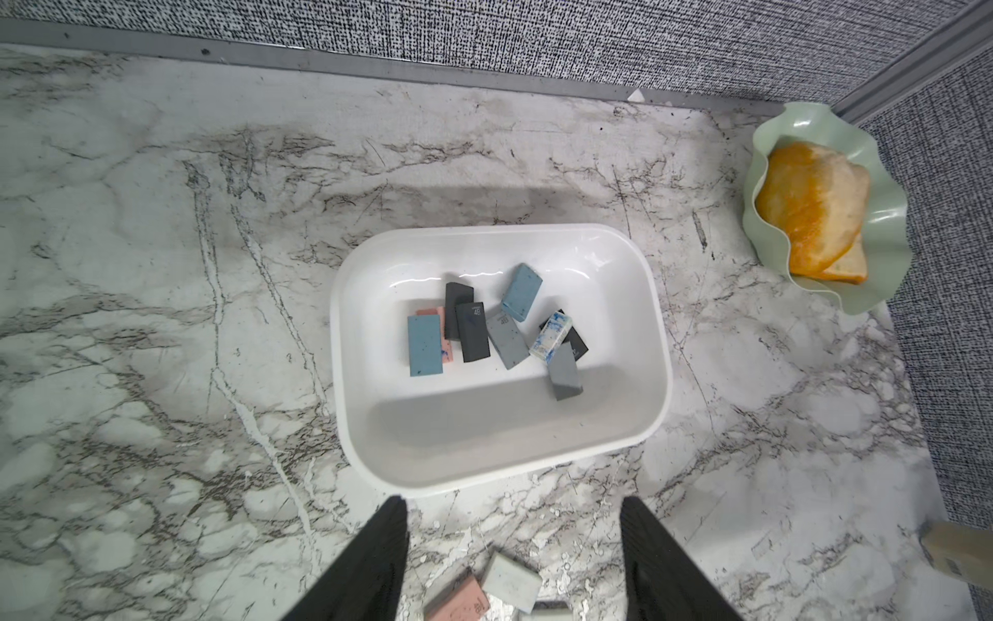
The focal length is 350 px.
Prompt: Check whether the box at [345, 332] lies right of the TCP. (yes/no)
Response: no

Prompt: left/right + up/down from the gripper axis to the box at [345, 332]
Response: 103 mm left, 21 mm down

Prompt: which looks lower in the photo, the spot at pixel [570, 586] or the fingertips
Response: the spot at pixel [570, 586]

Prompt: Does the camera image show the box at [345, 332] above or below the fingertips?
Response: above

